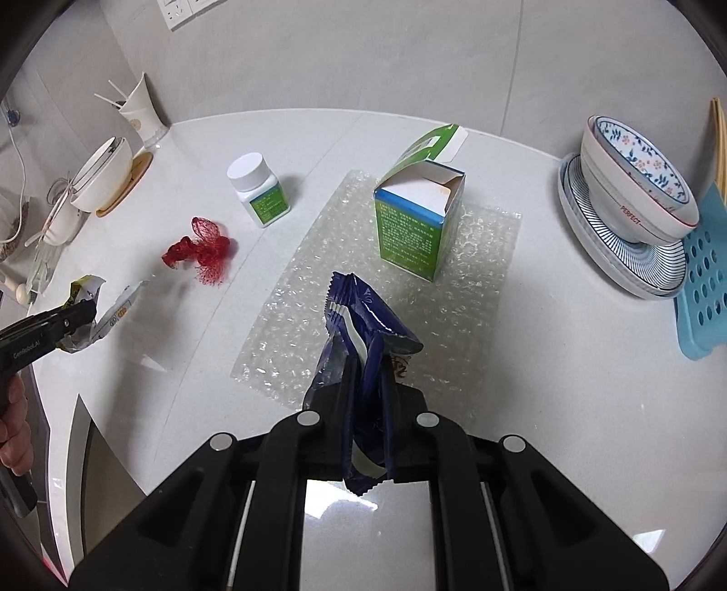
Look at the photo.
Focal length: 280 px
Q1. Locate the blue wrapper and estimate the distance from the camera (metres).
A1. (364,328), 0.103 m

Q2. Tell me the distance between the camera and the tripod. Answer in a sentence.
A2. This image doesn't seem to have a tripod in it.

